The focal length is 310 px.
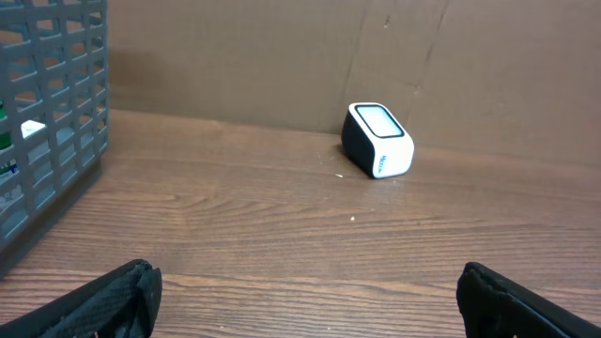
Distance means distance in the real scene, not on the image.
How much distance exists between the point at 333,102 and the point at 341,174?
18.2 centimetres

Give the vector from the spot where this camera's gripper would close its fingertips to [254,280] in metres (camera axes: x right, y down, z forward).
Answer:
(-0.044, 0.073, 0.200)

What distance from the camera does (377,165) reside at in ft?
1.618

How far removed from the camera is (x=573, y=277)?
376mm

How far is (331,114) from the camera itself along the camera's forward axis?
0.629m

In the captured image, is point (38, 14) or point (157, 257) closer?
point (38, 14)

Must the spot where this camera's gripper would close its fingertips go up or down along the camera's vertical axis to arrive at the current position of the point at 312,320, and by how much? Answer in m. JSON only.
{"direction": "down", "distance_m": 0.099}

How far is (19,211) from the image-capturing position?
0.243 m

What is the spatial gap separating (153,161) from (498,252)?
1.609 feet

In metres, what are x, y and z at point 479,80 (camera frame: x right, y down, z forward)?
(0.361, -0.182, 0.614)

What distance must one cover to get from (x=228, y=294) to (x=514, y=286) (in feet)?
0.819

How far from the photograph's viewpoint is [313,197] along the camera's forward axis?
431 millimetres

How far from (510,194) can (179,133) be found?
0.594 m

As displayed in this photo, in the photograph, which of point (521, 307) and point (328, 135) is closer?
point (521, 307)

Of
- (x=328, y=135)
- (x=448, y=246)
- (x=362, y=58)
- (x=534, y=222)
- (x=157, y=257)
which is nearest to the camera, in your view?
(x=157, y=257)

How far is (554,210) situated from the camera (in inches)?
20.34

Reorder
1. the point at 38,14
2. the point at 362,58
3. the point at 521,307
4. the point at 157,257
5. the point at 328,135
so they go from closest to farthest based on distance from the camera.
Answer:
1. the point at 521,307
2. the point at 38,14
3. the point at 157,257
4. the point at 362,58
5. the point at 328,135

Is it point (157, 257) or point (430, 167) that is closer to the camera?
point (157, 257)

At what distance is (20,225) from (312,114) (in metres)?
0.483

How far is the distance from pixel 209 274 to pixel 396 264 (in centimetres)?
20.4

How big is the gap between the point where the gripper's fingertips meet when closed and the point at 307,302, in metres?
0.209

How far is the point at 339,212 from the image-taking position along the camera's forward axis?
411mm

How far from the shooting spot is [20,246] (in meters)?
0.275

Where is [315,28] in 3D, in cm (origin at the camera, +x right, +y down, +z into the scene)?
(2.5, -25.2, 54.2)

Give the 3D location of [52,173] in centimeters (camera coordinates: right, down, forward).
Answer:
(-22.6, 0.3, 27.4)

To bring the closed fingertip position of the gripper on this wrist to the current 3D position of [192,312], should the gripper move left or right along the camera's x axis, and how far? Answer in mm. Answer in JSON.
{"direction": "left", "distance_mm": 91}

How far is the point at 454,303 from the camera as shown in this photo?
311 mm
